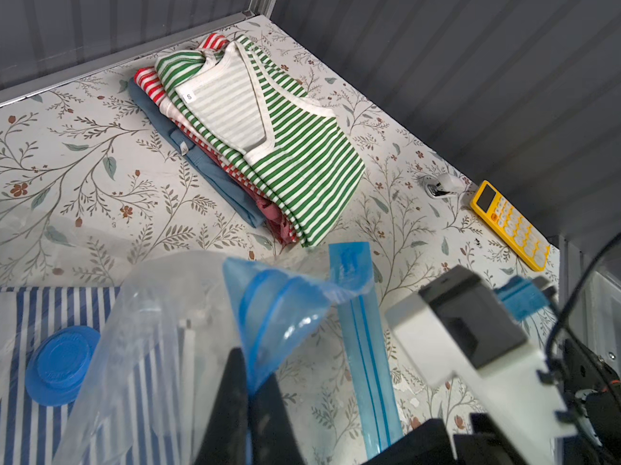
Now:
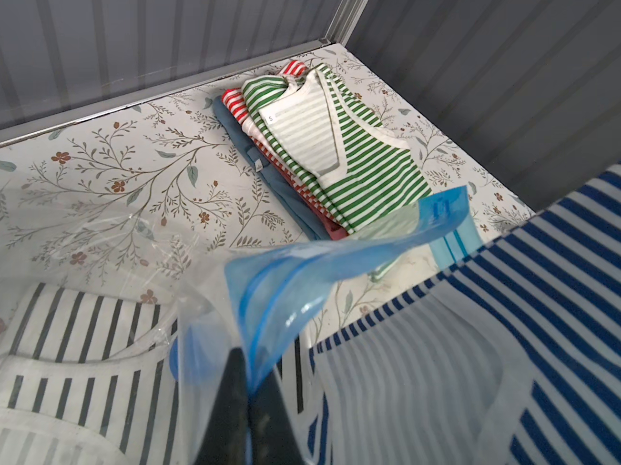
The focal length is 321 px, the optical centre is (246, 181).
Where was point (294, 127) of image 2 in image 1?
[216, 104]
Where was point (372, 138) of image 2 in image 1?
[298, 108]
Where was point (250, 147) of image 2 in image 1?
[174, 129]
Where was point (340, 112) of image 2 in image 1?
[263, 85]
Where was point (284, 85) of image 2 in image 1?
[201, 60]
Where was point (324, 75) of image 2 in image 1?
[244, 47]
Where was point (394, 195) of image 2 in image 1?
[323, 164]
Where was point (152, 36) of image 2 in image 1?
[45, 13]
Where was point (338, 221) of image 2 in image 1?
[269, 196]
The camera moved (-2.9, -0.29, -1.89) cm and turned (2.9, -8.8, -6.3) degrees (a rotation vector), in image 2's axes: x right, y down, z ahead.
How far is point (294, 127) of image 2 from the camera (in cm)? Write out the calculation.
Match in image 1: (216, 104)
Lens distortion: small
Corrected for the turn = (216, 104) rotated by (-2.9, 8.8, 6.3) degrees = (273, 121)
Parallax in x = 273 - 294 = -21 px
Pixels from centre = 273 - 246 = 27 px
Depth = (focal length × move right - pixels from centre × move ahead) / parallax = (321 × (-2.9) - 27 × (-1.89)) / (-21) = (-930.9 - (-51.03)) / (-21) = -879.87 / (-21) = 41.9 cm
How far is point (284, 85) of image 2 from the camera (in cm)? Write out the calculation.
Match in image 1: (201, 60)
Lens distortion: small, but non-square pixels can throw off triangulation
Depth ≈ 43.6 cm
